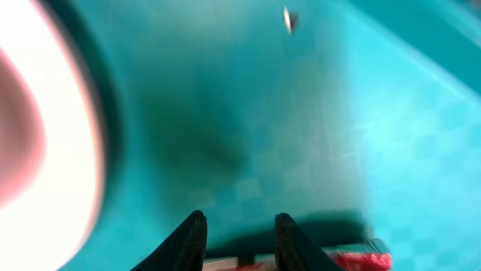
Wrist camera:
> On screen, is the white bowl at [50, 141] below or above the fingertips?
Above
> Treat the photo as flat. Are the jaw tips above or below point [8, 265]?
Above
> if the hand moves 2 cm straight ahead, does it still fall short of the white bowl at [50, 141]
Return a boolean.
True
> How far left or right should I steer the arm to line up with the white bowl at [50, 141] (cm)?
Left: 9.0 cm
